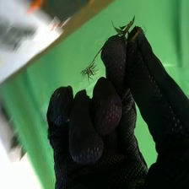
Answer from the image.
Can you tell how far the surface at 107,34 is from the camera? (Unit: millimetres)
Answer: 480 millimetres or so.
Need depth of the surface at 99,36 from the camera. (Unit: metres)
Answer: Around 0.479 metres.
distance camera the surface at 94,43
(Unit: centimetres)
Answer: 48.4 centimetres or so.
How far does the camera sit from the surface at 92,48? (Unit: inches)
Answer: Approximately 19.3 inches.
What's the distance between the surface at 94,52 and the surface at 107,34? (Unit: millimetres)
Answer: Somewhere around 84 millimetres.
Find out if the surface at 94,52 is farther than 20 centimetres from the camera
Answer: Yes.
